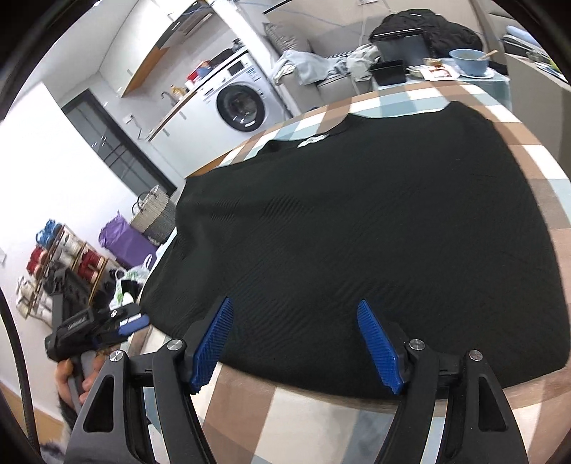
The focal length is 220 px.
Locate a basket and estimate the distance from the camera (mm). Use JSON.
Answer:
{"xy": [155, 214], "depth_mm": 1365}

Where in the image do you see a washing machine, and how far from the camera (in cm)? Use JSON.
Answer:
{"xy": [243, 103], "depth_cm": 176.2}

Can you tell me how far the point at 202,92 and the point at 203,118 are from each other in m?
0.36

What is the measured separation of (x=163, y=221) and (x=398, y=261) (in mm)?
1656

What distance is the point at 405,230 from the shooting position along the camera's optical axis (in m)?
0.17

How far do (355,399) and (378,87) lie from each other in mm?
1051

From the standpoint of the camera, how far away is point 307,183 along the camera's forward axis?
26.8 cm

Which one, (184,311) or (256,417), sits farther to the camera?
(184,311)

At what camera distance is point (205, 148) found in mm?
2418

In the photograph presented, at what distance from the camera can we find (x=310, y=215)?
0.762 feet

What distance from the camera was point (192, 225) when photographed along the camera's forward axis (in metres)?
0.35

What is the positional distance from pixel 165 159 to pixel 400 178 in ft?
11.58

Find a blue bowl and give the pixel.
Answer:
[469, 61]

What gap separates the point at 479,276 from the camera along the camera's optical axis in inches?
4.27

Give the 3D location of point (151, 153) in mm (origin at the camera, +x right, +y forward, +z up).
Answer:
(-2128, 2546, 1387)

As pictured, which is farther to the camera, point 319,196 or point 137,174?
point 137,174

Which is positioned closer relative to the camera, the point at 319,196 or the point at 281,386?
the point at 281,386

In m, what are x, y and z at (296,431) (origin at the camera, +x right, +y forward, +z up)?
(0.002, 0.118, -0.136)

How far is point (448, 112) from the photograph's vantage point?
0.730 feet

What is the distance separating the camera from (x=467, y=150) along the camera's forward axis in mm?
170
